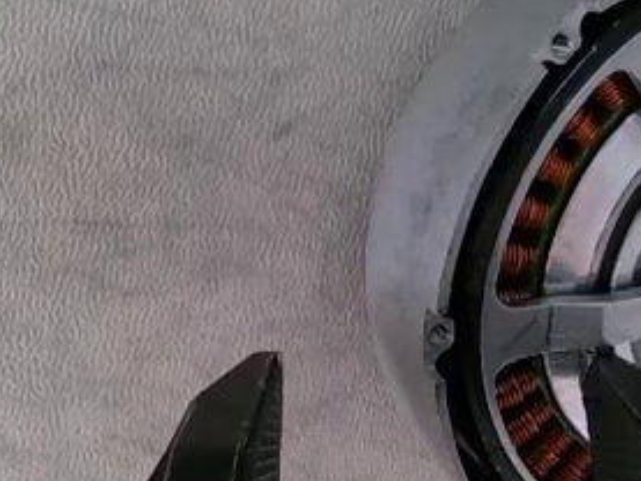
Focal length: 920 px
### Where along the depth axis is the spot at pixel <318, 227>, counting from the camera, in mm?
135 millimetres.

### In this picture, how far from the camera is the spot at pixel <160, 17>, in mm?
The spot at pixel <160, 17> sits about 118 millimetres away.

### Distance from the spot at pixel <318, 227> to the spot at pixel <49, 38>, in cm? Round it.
My estimate is 5 centimetres.

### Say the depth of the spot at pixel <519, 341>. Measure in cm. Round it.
11 centimetres.

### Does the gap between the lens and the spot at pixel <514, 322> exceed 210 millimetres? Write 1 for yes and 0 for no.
0

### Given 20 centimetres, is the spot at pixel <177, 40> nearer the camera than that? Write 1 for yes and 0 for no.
1

